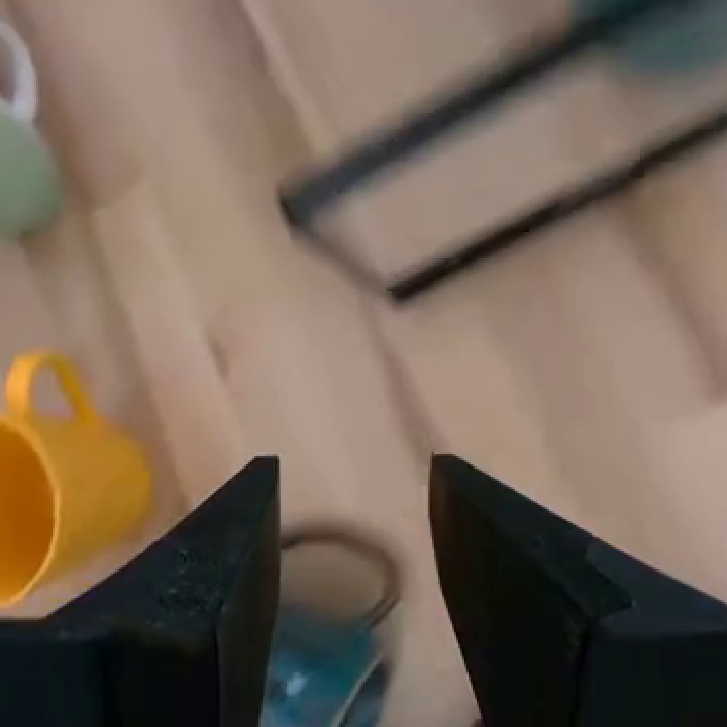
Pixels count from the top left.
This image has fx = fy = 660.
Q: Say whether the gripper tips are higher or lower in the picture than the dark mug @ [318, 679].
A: higher
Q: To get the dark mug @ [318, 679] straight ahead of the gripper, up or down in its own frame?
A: down
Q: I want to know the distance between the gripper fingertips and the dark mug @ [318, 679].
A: 191 millimetres
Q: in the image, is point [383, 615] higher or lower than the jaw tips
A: lower
